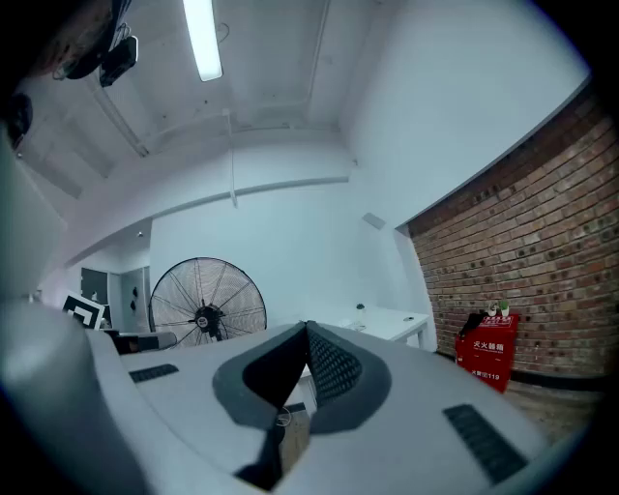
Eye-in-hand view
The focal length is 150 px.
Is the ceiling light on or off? The ceiling light is on.
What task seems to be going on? No clear task visible
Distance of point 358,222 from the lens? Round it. roughly 1.4 meters
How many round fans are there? One fan
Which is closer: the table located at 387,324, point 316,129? the table located at 387,324
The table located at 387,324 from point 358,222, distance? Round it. roughly 1.0 meters
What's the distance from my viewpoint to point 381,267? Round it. roughly 1.3 meters
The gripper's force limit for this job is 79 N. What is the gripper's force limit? The gripper's force limit is 79 N.
